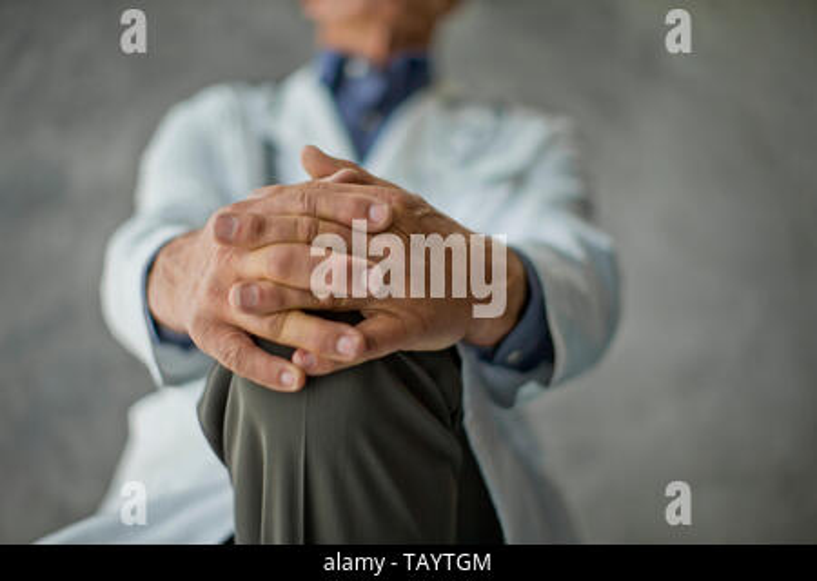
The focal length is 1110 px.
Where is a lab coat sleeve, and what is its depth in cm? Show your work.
Pixel: (158, 222)
Edge pixels: (137, 356), (198, 95)
Apparent size = √((198 - 137)² + (356 - 95)²) = 268 px
Physical size ≈ 22.2 cm
Depth = focal length × physical size / apparent size = 1110 × 22.2 / 268 = 91.9 cm
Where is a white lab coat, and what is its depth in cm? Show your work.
Pixel: (422, 160)
Edge pixels: (133, 351), (585, 204)
Apparent size = √((585 - 133)² + (351 - 204)²) = 475 px
Physical size ≈ 40.7 cm
Depth = focal length × physical size / apparent size = 1110 × 40.7 / 475 = 95.1 cm
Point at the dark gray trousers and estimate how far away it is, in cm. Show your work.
Pixel: (353, 456)
Edge pixels: (207, 438), (476, 467)
Apparent size = √((476 - 207)² + (467 - 438)²) = 271 px
Physical size ≈ 16.9 cm
Depth = focal length × physical size / apparent size = 1110 × 16.9 / 271 = 69.2 cm
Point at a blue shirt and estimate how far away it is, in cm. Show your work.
Pixel: (365, 128)
Edge pixels: (325, 51), (529, 367)
Apparent size = √((529 - 325)² + (367 - 51)²) = 376 px
Physical size ≈ 34.9 cm
Depth = focal length × physical size / apparent size = 1110 × 34.9 / 376 = 103.0 cm
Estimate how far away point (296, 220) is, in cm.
69.0
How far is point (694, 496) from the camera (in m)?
1.386
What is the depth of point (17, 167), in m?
1.203
